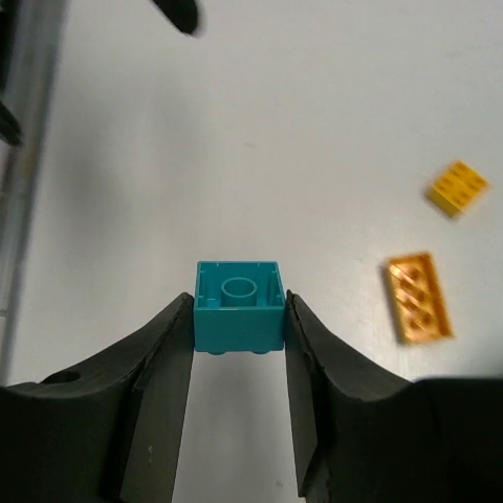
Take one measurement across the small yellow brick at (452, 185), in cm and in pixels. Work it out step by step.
True span ≈ 3.0 cm
Opposite edges: (441, 175), (471, 202)
Span in pixels = sqrt((471 - 441)^2 + (202 - 175)^2) = 40 px
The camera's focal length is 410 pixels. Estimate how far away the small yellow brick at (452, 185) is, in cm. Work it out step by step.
Distance from the camera = focal length * true span / span in pixels = 410 * 3.0 / 40 = 30.8 cm
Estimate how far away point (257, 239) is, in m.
0.343
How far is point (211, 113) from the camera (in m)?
0.379
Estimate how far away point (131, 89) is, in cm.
39.9
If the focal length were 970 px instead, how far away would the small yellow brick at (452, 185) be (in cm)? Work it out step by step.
Distance from the camera = focal length * true span / span in pixels = 970 * 3.0 / 40 = 72.8 cm
